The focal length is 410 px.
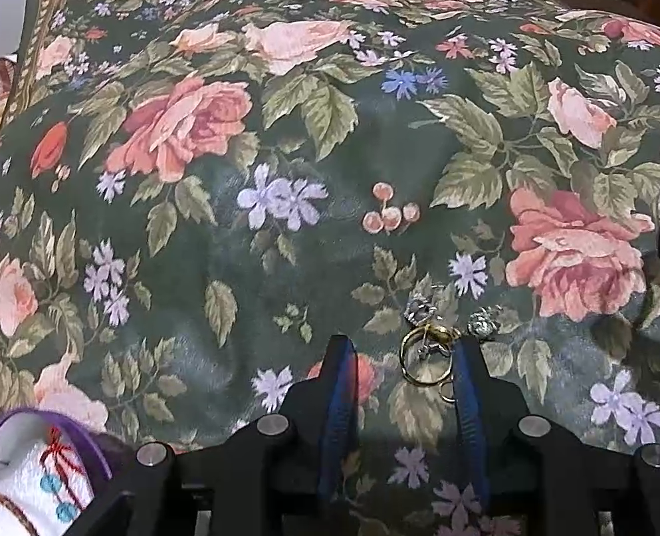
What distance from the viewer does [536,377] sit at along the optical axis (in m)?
0.114

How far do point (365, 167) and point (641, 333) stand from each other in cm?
11.1

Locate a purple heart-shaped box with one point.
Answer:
[6, 490]

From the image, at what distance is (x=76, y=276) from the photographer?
0.138 metres

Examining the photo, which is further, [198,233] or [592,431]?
[198,233]

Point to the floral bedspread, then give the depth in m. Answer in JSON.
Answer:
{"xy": [339, 151], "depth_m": 0.137}

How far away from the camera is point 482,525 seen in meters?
0.095

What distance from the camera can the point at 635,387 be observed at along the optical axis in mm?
99

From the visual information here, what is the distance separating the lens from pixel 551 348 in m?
0.116

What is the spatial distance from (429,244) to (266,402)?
0.243 feet

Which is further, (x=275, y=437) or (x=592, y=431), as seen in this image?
(x=592, y=431)

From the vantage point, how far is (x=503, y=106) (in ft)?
0.468

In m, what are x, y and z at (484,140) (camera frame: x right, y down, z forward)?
(0.057, -0.048, 0.140)

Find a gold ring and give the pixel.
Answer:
(422, 364)

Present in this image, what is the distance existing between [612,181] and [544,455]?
0.398 feet

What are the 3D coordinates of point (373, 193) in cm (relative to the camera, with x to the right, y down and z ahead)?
(1.4, -2.5, 13.4)

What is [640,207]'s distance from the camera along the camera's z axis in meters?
0.119

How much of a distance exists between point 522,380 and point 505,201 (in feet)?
0.211

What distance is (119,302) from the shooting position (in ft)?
0.444
